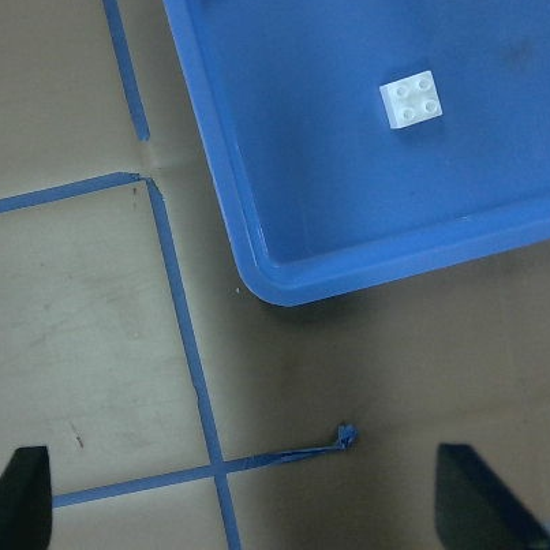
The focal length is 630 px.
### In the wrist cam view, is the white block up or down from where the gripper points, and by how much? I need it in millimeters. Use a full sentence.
To bring the jaws onto the white block vertically in the wrist view, the gripper should travel 115 millimetres up.

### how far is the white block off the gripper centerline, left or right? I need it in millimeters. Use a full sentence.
I need to move sideways to line up with the white block, and the move is 135 millimetres right.

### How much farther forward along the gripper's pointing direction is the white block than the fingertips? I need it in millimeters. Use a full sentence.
To be level with the white block, the gripper must still advance 291 millimetres.

